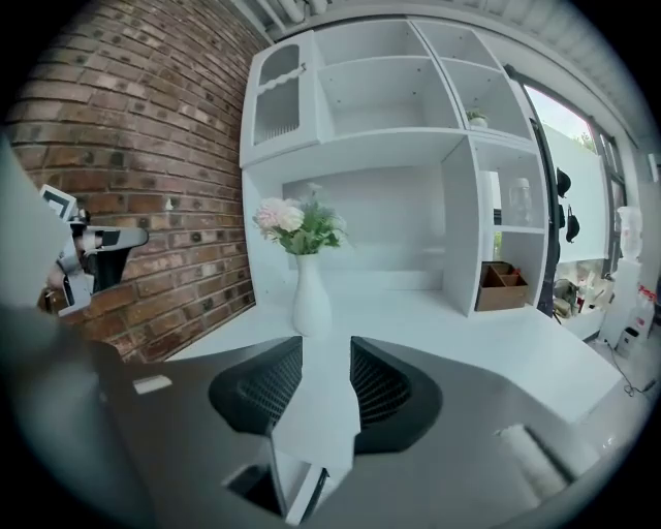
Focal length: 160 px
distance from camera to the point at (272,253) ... 636 millimetres
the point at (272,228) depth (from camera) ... 276 millimetres
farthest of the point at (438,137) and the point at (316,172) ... the point at (316,172)
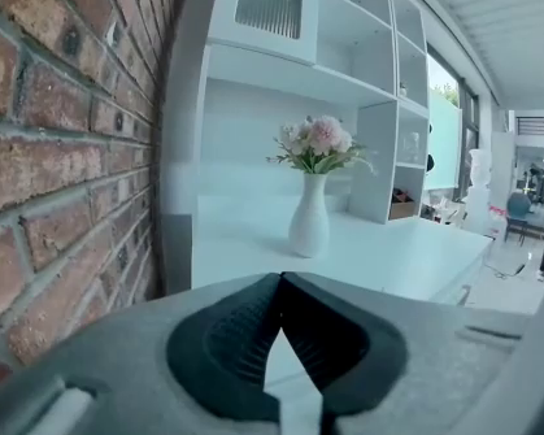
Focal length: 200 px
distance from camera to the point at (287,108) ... 727 millimetres
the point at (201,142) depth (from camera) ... 671 millimetres
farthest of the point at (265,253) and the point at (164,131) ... the point at (164,131)
